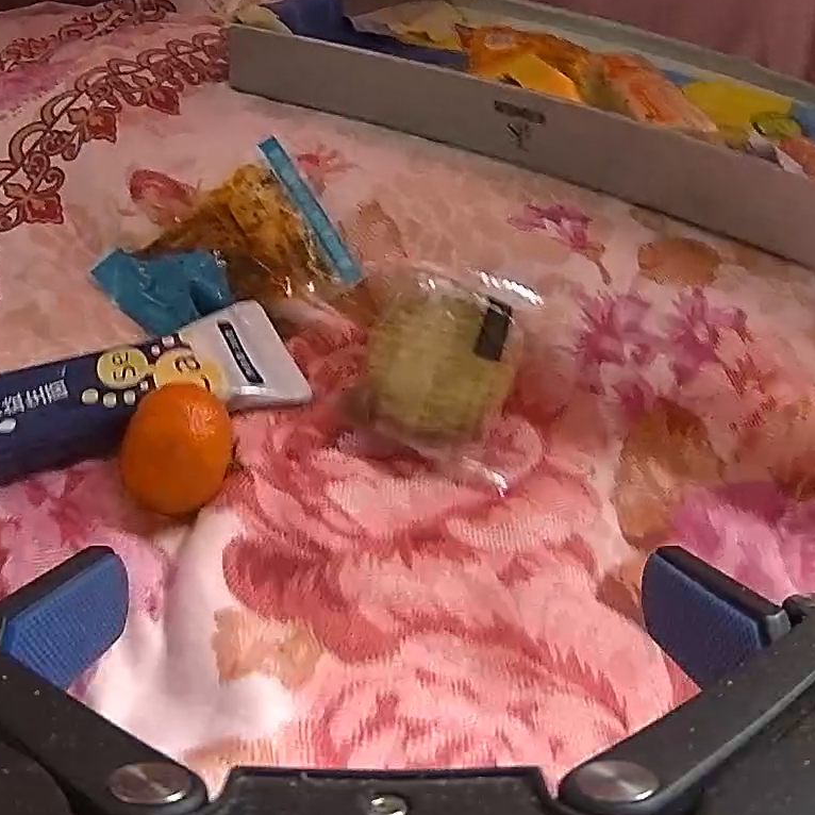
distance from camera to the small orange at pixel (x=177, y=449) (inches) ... 8.5
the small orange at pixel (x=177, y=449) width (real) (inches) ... 1.3
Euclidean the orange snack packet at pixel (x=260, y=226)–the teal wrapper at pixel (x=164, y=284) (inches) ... 1.8
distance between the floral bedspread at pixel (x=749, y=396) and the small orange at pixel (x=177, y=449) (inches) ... 7.7
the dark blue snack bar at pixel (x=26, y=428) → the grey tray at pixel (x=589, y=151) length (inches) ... 9.5
